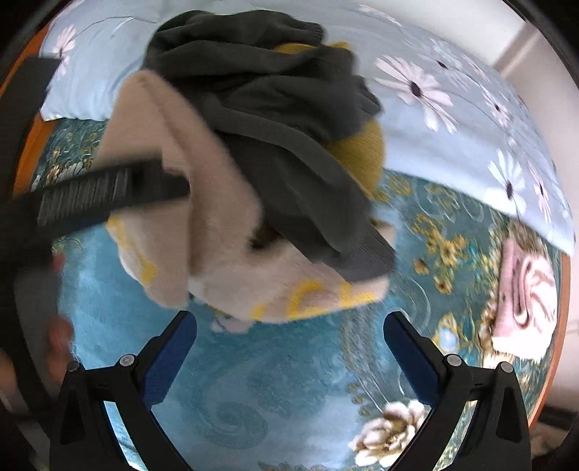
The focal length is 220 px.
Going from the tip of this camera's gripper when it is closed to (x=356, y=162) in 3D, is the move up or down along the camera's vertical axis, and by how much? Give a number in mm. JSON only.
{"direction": "up", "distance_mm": 147}

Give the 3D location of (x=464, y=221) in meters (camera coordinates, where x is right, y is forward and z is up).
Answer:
(0.323, 0.313, 0.046)

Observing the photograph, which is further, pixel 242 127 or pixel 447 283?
pixel 447 283

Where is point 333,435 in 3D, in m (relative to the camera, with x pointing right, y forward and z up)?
(0.070, 0.249, -0.295)

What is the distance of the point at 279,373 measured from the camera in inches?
10.56

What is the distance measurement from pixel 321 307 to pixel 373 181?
0.185 meters

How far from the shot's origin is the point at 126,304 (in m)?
0.284

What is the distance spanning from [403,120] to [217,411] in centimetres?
55.1

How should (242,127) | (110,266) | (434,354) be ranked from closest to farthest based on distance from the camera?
(434,354), (242,127), (110,266)

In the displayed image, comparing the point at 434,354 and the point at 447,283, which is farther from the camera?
the point at 447,283

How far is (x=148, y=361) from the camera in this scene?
2.57 inches

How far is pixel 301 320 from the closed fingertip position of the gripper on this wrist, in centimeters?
16.6

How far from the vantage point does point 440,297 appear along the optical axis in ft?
0.956

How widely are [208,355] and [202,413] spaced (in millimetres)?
111

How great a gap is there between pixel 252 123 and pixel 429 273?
1.049ft

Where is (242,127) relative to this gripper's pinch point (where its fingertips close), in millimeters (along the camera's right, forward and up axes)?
(-37, 25, 130)

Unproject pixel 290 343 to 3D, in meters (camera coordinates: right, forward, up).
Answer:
(0.002, 0.277, -0.128)

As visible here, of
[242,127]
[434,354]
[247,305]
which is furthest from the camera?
[247,305]

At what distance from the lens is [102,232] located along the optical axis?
304 millimetres

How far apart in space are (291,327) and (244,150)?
0.221m

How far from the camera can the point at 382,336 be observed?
0.282 m

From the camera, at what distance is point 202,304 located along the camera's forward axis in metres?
0.284

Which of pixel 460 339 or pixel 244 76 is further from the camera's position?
pixel 460 339

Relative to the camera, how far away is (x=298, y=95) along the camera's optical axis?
0.552ft

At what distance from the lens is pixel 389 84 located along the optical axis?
30.0 cm

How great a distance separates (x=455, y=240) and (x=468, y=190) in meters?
0.110

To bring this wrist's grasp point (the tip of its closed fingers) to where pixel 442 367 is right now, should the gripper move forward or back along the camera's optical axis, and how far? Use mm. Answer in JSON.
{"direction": "back", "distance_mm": 69}
